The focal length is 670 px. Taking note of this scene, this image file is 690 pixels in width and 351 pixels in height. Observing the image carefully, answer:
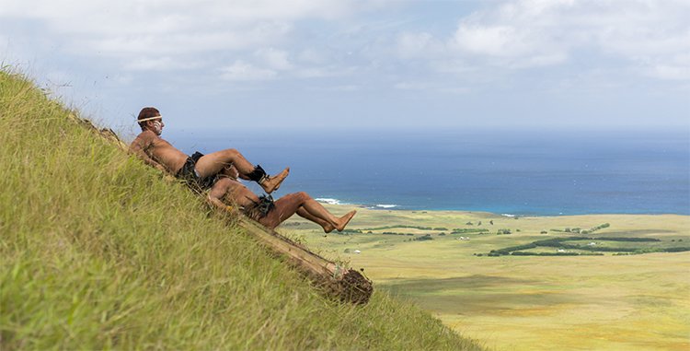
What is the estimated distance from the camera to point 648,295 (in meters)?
41.4

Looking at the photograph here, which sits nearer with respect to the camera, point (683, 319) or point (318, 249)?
point (318, 249)

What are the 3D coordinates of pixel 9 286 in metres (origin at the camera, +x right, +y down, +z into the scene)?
(-2.19, 0.72, 4.40)

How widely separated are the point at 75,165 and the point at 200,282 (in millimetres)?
3009

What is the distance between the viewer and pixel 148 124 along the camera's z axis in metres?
10.9

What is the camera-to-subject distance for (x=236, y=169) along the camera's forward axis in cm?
1027

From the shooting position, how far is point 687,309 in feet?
119

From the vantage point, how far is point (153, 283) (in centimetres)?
618

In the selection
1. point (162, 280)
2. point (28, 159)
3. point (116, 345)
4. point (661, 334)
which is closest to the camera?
point (116, 345)

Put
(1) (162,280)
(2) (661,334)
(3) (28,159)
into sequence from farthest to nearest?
(2) (661,334)
(3) (28,159)
(1) (162,280)

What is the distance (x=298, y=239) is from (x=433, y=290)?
35234 millimetres

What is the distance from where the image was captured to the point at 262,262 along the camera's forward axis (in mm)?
8945

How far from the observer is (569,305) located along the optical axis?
122 ft

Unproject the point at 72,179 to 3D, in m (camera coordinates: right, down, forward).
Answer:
(-3.28, 0.04, 8.08)

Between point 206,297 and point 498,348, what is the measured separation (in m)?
17.6

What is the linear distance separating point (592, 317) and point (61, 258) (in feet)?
105

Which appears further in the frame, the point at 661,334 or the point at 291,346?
the point at 661,334

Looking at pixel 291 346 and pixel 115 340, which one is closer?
pixel 115 340

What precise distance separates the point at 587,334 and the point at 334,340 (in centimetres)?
2265

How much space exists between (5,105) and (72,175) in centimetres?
322

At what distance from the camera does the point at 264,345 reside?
6191 mm

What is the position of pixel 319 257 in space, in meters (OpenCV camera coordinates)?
(-0.37, 1.20, 9.88)

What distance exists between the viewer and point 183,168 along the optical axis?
1023 centimetres
